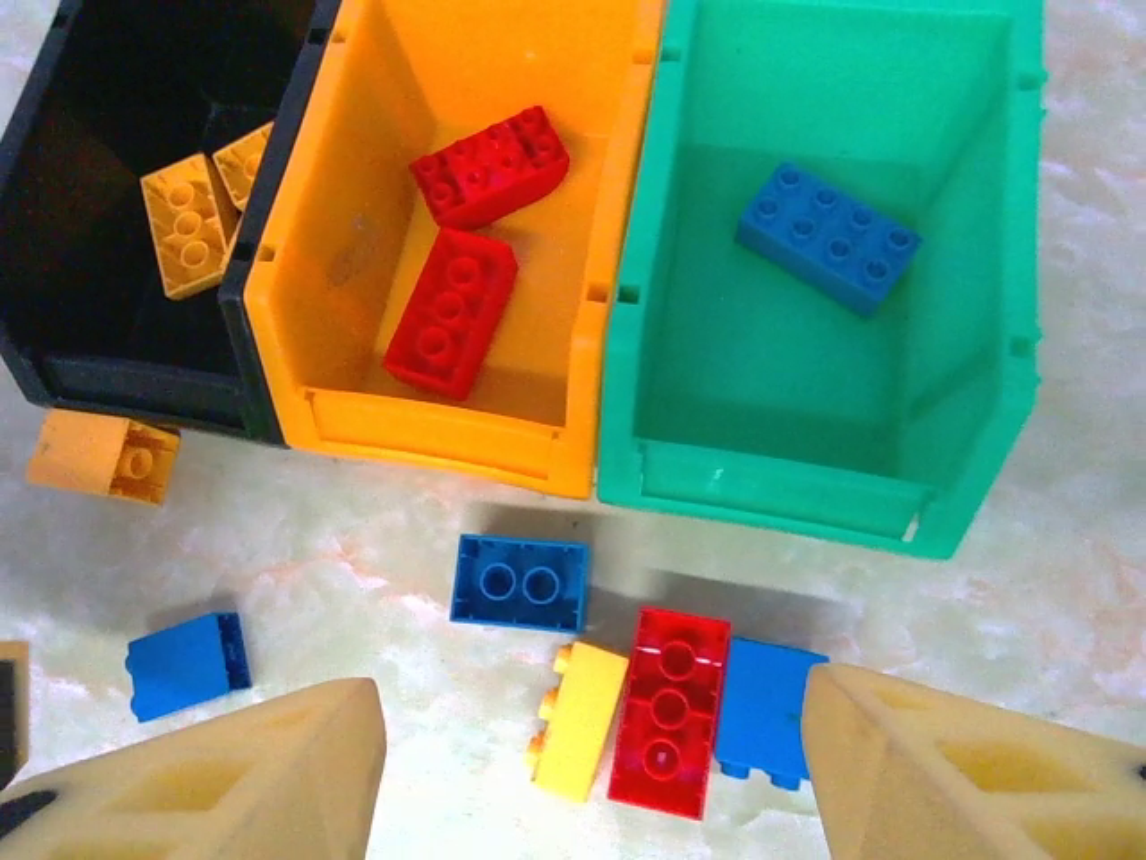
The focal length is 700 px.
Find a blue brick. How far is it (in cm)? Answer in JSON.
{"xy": [511, 583], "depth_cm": 25.9}
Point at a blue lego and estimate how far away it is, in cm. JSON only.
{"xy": [806, 224], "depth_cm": 27.0}
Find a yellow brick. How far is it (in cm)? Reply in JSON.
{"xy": [579, 708], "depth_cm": 23.0}
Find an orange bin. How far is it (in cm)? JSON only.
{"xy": [416, 76], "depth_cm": 29.7}
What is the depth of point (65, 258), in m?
0.285
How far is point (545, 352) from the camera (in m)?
0.293
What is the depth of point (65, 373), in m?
0.279
